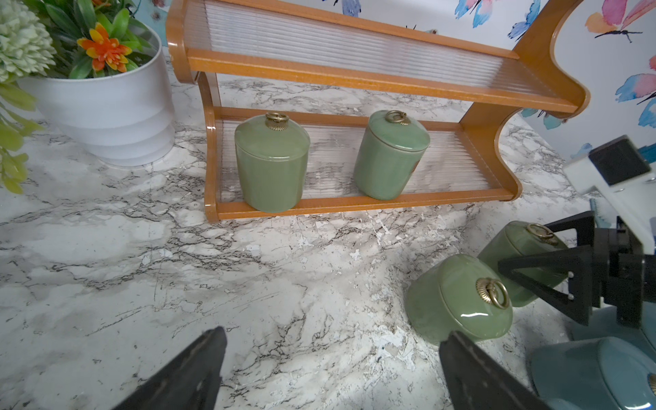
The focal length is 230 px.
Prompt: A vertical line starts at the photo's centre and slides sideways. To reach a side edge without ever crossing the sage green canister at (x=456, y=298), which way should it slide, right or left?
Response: Left.

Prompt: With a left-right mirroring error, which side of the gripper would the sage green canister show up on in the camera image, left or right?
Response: Left.

